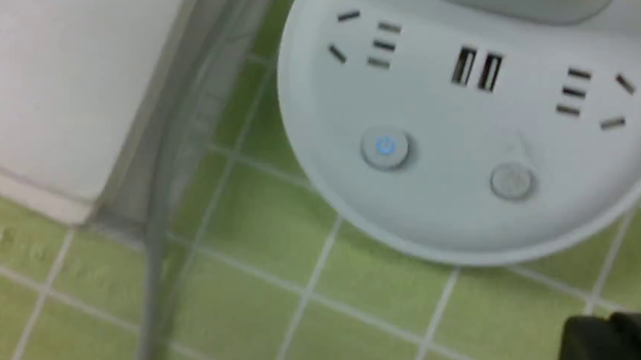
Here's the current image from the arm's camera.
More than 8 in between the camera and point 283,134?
Yep.

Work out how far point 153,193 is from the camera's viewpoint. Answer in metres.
About 0.270 m from the camera.

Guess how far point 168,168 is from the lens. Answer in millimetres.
Around 272 mm.

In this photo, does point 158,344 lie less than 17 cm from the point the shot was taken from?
Nope.

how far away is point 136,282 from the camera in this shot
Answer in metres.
Roughly 0.281 m.

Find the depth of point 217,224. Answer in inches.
11.0 in.

